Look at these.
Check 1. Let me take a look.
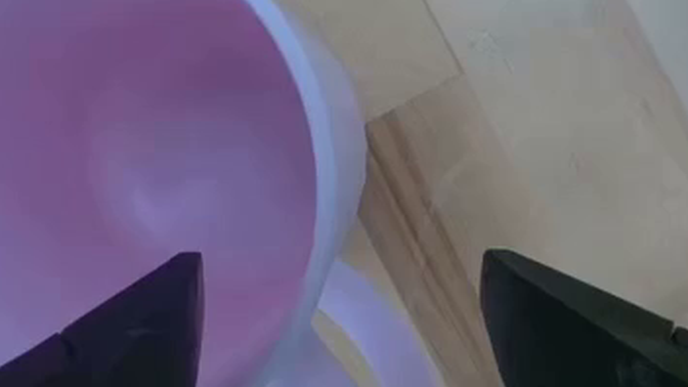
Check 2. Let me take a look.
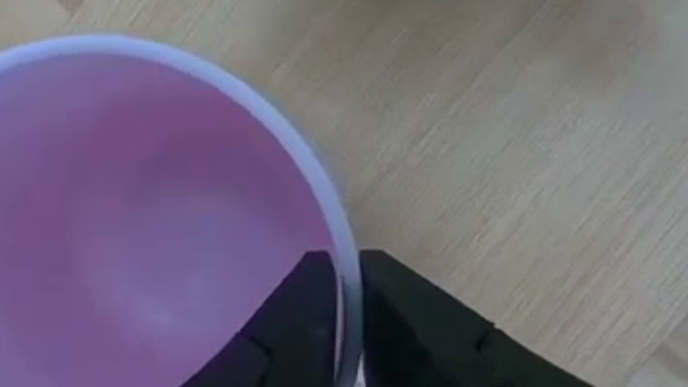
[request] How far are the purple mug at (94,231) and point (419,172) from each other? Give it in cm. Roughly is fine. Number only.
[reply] 9
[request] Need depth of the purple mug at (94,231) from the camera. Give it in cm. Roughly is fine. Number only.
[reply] 14
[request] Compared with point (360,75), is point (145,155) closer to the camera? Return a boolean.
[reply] true
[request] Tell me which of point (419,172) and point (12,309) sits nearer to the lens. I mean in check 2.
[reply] point (12,309)
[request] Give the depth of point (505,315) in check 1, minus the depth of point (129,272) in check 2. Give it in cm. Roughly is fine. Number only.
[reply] -5
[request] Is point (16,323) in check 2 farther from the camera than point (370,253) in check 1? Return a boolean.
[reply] false
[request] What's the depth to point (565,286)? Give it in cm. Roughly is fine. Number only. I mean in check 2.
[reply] 19
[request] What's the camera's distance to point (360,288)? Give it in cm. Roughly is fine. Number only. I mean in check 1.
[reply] 19
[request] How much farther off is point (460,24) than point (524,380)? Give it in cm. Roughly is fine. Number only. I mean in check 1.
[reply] 8
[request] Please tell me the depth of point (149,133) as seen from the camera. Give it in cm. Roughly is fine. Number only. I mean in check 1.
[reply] 18
